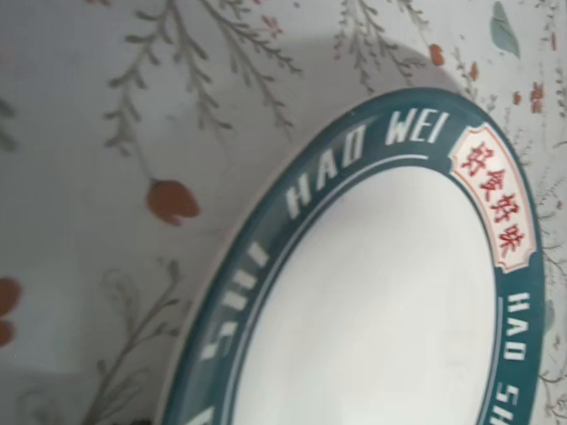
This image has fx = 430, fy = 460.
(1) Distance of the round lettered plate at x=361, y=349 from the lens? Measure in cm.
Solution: 13.0
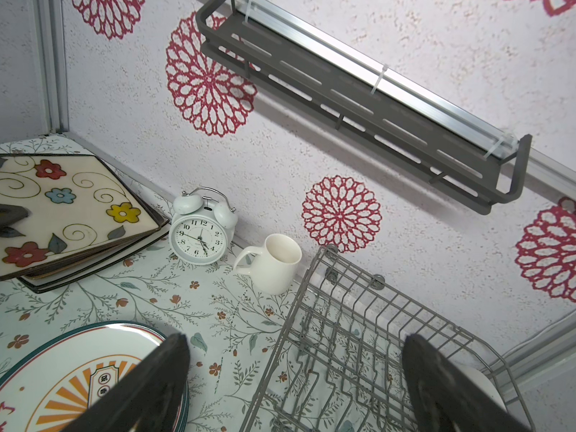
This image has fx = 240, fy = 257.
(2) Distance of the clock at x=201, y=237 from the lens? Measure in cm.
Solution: 45.5
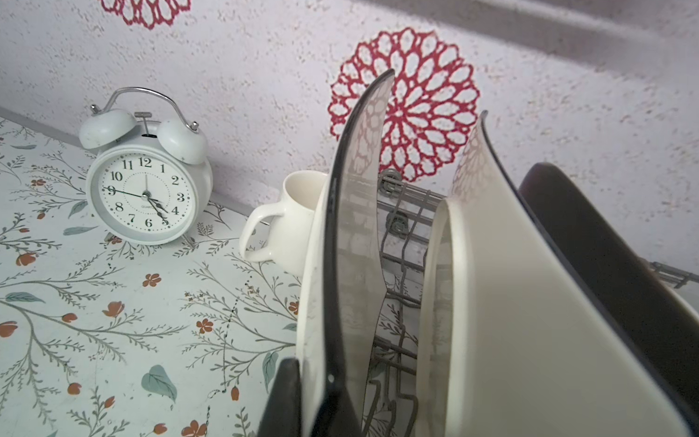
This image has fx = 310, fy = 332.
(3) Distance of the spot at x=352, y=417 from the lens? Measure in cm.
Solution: 7.3
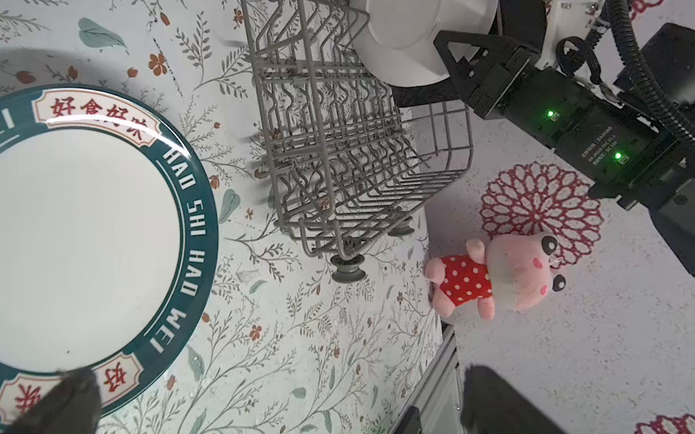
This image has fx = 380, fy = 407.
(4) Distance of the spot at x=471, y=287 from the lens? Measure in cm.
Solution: 67.4
